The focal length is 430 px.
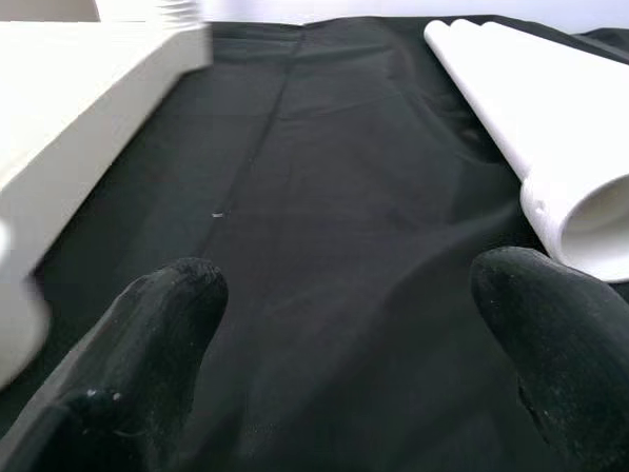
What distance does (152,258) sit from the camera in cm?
20.2

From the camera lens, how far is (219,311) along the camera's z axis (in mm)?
99

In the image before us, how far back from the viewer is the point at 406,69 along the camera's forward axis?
0.418 m

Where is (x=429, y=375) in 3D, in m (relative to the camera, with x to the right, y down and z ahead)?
(0.040, 0.048, 0.148)

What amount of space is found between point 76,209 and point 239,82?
227 millimetres

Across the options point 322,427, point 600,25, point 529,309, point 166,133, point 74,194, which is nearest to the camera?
point 529,309

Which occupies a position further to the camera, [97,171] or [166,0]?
[166,0]

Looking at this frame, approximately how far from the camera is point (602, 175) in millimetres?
156

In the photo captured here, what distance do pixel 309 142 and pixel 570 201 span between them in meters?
0.178

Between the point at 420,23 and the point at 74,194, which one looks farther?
the point at 420,23

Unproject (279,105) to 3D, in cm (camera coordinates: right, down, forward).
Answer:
(-2.9, -10.9, 35.7)

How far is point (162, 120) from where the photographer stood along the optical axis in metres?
0.330

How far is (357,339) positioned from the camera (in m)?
0.159

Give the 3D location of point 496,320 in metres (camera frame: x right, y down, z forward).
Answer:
(0.039, 0.018, 0.091)

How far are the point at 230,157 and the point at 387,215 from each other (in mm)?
116

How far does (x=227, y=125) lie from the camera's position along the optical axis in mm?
322

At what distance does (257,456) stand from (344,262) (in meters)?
0.092

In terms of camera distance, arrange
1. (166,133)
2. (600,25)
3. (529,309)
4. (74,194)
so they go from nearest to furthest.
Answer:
(529,309) < (74,194) < (166,133) < (600,25)

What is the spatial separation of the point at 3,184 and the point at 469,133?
0.901 ft

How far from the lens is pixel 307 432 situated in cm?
13.5

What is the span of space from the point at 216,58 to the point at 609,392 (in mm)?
468

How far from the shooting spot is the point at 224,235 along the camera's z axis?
0.715 ft

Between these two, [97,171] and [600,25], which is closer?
[97,171]
